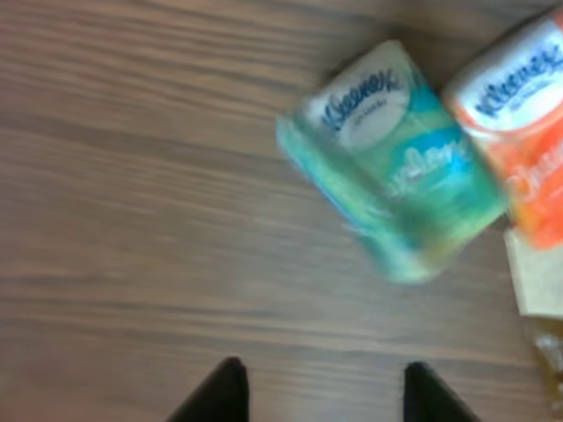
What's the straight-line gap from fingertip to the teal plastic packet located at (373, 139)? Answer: Estimated at 3.4in.
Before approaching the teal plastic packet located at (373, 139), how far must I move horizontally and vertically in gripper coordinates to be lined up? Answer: Move 0.5in right and 1.3in up.
